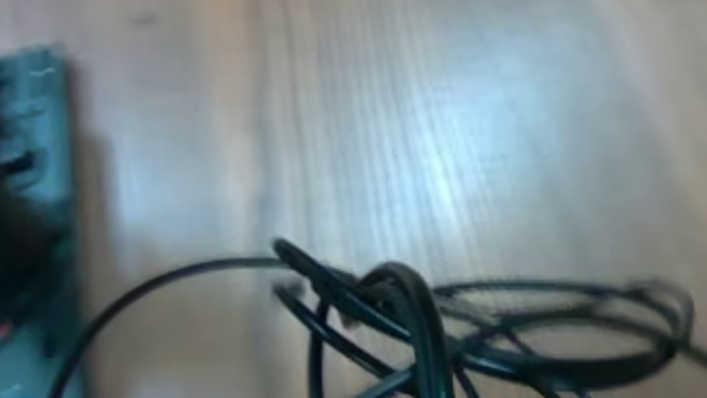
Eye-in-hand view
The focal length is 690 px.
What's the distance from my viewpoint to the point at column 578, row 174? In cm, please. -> Its depth is about 40.7 centimeters.
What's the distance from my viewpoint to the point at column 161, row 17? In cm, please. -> Its depth is about 48.9 centimeters.
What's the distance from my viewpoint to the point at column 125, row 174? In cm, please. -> Its depth is about 43.8 centimeters.
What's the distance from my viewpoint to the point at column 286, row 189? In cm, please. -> Its depth is about 42.2 centimeters.
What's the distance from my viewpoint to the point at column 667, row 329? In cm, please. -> Its depth is about 36.1 centimeters.
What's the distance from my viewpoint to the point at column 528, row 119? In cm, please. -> Its depth is about 42.7 centimeters.
